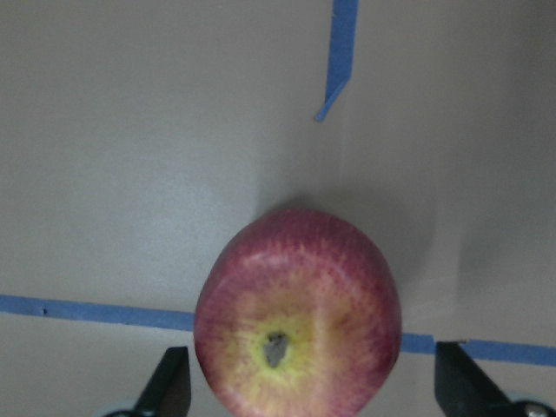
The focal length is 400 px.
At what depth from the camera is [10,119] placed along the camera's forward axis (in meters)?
0.18

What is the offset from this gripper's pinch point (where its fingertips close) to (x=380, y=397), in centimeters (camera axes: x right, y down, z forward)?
(3.7, 3.4, 3.5)

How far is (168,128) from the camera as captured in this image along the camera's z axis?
0.18 m

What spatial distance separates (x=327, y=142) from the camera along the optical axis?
172mm

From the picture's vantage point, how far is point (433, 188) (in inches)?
6.76

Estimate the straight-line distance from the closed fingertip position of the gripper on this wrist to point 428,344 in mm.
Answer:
63

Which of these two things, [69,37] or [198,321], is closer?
[198,321]

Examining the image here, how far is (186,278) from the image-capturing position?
19.2cm

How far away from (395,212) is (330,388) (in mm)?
83

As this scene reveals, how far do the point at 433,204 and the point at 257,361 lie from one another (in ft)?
0.33

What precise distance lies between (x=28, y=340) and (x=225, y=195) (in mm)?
132

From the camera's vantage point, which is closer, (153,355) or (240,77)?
(240,77)

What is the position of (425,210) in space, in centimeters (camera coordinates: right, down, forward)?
(6.3, 0.1, 17.4)

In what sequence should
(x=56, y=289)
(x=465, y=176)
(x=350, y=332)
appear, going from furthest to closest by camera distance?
(x=56, y=289)
(x=465, y=176)
(x=350, y=332)

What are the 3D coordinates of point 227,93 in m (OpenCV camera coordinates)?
(-0.022, -0.049, 0.172)

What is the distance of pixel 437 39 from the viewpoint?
0.524 ft

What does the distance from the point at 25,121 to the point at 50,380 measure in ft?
0.44

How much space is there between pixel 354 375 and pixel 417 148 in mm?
96

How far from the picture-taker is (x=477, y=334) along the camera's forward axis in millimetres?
184

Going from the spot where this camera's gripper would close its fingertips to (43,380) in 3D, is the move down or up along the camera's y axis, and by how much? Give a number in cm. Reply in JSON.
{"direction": "down", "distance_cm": 3.3}

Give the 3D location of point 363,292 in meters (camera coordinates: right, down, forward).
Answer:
(0.025, 0.025, 0.122)

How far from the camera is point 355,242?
0.14 m

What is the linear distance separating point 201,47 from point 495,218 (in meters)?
0.14

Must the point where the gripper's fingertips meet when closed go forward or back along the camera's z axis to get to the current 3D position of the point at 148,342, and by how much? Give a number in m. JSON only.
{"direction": "forward", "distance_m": 0.041}

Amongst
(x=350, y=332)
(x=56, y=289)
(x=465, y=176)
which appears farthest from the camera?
(x=56, y=289)

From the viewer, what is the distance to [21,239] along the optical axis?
0.20 m

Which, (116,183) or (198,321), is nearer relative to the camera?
(198,321)
